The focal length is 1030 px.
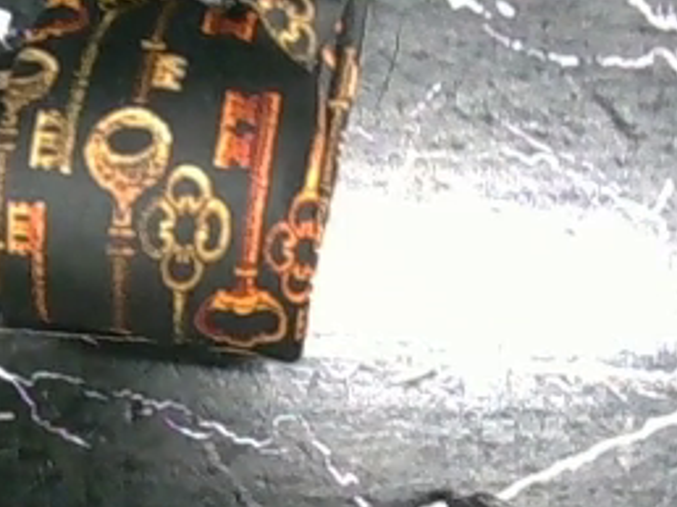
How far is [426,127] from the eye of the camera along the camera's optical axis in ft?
0.528

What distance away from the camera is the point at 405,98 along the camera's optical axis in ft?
0.528

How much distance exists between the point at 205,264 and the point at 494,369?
5.6 centimetres

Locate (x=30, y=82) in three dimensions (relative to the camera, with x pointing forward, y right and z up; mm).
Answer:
(124, -38, 21)

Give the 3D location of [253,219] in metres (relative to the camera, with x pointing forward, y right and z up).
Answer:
(0.121, -0.010, 0.004)

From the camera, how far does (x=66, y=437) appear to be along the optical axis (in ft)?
0.483

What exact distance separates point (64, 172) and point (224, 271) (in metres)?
0.022

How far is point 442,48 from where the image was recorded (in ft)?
0.533

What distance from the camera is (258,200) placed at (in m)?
0.121

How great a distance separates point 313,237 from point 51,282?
0.033 meters

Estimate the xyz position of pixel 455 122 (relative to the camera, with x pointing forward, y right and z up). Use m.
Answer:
(0.162, 0.017, 0.019)

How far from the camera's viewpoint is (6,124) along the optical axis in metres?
0.121

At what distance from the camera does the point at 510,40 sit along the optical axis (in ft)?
0.539

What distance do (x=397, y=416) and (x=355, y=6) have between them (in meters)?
0.059

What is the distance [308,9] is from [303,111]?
17 mm

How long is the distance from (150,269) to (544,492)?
74 millimetres

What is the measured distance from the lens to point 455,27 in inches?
6.42

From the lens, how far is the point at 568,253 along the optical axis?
16.3cm
